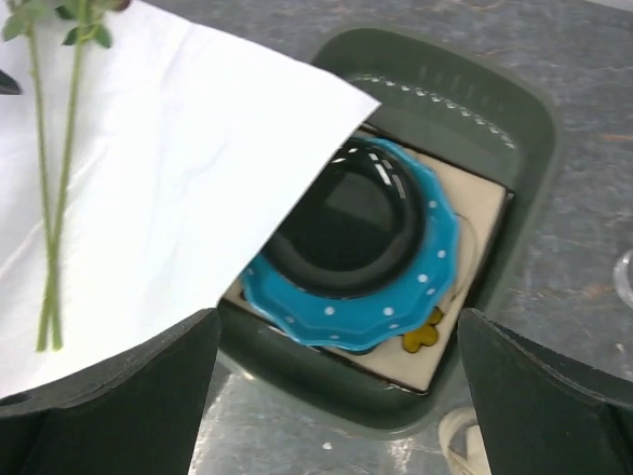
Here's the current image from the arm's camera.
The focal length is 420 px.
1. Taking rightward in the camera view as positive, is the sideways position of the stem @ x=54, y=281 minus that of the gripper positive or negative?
Negative
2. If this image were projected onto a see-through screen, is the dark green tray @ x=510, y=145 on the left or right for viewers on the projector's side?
Right
